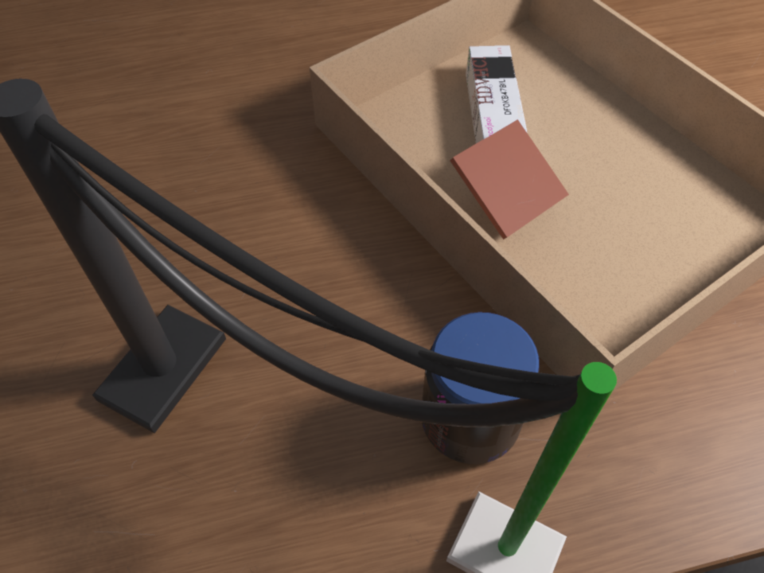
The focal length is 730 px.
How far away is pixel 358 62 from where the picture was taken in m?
0.730

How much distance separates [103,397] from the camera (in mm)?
574

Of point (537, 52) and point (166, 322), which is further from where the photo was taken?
point (537, 52)

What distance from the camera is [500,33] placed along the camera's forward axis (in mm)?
840

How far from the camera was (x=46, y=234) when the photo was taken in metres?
0.683

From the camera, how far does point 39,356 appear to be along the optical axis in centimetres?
61.1

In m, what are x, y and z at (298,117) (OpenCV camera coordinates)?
(-0.088, -0.179, 0.769)

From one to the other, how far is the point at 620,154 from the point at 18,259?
58.7cm

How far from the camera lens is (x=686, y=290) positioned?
0.642m

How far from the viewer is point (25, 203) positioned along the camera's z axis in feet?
2.312

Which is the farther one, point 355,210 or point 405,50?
point 405,50

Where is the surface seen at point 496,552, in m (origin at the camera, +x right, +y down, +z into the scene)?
(0.080, 0.186, 0.507)

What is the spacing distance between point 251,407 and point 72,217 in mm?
228

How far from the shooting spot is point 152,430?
56.7 centimetres

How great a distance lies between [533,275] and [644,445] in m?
0.172

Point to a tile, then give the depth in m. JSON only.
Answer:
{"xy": [509, 178], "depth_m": 0.647}

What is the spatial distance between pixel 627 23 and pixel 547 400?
0.553 m

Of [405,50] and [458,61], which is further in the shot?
[458,61]
